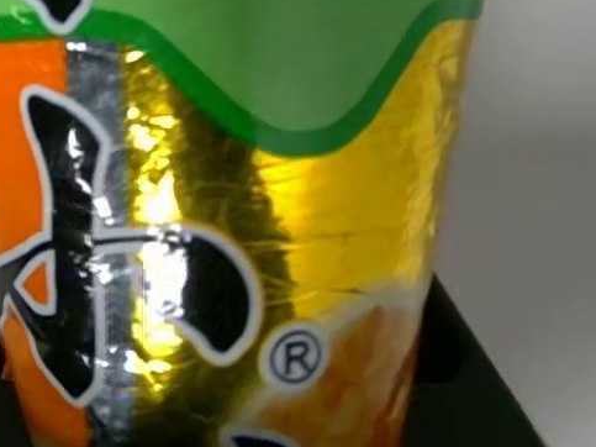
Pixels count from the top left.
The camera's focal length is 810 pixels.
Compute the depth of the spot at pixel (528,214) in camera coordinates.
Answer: 19 cm
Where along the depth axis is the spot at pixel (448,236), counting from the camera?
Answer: 18 cm
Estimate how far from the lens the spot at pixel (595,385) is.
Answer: 20 cm
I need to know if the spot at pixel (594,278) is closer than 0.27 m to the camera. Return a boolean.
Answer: True
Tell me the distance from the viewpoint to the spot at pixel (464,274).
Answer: 19 cm
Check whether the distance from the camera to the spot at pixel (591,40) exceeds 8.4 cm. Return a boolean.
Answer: True
